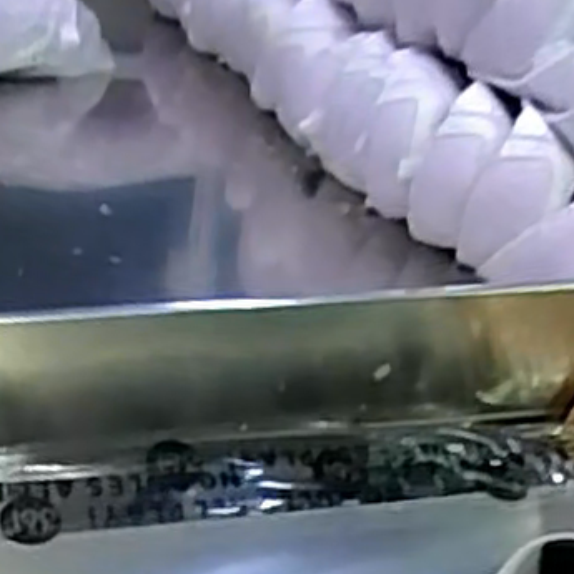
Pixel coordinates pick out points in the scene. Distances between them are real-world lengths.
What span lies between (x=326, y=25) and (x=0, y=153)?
39.4cm

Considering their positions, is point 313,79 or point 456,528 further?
point 313,79

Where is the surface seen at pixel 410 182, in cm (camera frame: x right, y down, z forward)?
(10.0, -8.5, 95.0)

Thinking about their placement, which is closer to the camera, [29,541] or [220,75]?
[29,541]

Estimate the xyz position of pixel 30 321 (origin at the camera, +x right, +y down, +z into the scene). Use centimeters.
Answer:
(-13.4, 1.8, 57.8)

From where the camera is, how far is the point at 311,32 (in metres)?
1.185

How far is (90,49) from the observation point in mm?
1364

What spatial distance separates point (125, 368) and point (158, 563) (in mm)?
110

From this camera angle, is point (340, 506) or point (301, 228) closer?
point (340, 506)

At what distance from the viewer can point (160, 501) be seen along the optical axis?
2.079 ft

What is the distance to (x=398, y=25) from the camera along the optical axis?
3.492 ft

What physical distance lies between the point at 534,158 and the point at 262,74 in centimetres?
48.1

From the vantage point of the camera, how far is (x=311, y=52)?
118.8 cm

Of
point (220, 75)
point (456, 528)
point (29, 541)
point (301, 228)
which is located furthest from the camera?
point (220, 75)

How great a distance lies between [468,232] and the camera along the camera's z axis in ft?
3.118

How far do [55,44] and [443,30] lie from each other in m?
0.492

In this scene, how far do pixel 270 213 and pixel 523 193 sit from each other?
1.293 feet

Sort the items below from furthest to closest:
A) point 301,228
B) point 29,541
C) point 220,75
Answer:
point 220,75, point 301,228, point 29,541

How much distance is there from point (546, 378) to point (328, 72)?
1.653 feet

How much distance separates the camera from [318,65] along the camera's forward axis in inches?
46.66

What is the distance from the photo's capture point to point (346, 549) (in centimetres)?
62.6

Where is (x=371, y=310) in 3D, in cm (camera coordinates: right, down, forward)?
(4.9, 1.4, 67.5)

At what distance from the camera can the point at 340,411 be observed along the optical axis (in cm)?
72.2
